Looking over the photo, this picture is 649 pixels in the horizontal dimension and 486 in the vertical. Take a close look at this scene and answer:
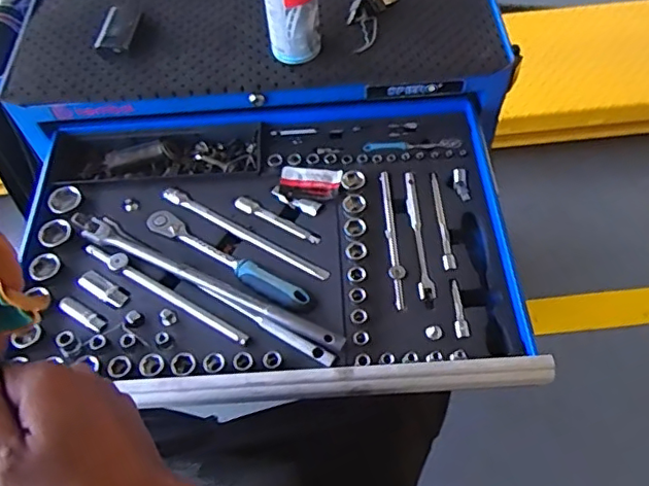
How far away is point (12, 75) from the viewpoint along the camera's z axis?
774 mm

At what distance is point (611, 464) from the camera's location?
4.588ft

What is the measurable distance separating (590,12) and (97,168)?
1803mm

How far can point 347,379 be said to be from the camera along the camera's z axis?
0.587 meters

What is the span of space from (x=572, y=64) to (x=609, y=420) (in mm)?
1086

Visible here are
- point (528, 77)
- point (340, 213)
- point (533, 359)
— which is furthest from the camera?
point (528, 77)

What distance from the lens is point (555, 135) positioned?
5.809ft

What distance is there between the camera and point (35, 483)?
0.306m

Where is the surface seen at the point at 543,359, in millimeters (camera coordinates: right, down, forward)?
(220, 118, 581)

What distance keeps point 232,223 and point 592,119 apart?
4.653 feet

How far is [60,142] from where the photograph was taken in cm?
81.7

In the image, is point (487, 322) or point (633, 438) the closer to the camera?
point (487, 322)

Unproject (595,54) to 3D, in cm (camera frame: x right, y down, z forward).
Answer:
(87.4, -60.8, 185.9)

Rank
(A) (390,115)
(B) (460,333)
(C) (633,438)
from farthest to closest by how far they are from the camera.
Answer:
(C) (633,438) > (A) (390,115) > (B) (460,333)

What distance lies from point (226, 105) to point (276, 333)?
0.326m

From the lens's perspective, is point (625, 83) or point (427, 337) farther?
point (625, 83)

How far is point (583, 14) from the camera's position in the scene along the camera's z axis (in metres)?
1.949

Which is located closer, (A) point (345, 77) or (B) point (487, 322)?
(B) point (487, 322)

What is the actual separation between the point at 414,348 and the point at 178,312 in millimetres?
273

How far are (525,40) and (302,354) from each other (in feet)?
5.352

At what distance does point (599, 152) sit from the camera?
1808 millimetres

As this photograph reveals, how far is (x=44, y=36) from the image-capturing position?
808 millimetres

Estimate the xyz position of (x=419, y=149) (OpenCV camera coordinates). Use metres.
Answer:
(0.129, -0.126, 0.784)
